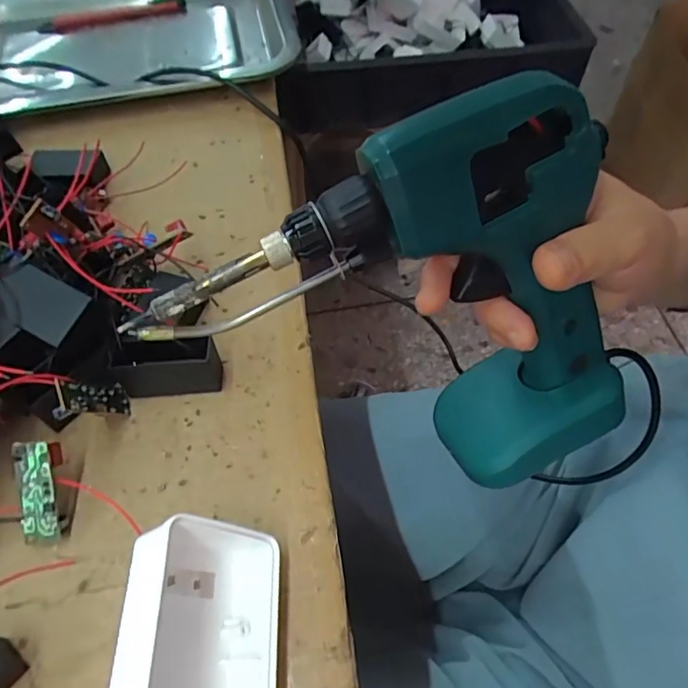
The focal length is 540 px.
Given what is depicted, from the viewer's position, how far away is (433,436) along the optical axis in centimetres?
41.5

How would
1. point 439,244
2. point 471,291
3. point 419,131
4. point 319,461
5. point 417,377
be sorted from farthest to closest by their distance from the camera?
point 417,377 > point 319,461 > point 471,291 > point 439,244 > point 419,131

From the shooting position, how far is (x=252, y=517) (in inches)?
9.63

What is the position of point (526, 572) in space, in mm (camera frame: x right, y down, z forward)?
(149, 187, 438)

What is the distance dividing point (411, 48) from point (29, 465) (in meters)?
0.897

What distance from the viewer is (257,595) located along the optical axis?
215mm

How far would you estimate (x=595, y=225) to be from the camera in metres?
0.217

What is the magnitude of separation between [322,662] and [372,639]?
324 mm

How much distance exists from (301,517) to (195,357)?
97 millimetres

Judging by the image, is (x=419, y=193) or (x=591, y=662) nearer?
(x=419, y=193)

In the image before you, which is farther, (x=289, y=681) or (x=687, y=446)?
(x=687, y=446)

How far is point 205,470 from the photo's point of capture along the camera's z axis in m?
0.259

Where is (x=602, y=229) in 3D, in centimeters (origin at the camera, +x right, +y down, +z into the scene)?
(10.5, -4.6, 21.7)

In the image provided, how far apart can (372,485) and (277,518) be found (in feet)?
0.693

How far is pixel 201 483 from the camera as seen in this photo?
25.6 cm

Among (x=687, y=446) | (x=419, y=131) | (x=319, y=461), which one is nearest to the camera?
(x=419, y=131)

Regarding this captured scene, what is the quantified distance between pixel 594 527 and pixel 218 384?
26.1 centimetres

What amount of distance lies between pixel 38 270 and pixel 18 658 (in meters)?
0.169

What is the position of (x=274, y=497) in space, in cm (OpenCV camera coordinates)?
(-3.2, 7.2, 25.0)

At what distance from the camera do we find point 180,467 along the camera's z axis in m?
0.261

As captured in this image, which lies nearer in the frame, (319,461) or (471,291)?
(471,291)

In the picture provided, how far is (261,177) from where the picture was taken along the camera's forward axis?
1.238 ft

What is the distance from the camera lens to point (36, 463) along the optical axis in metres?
0.236
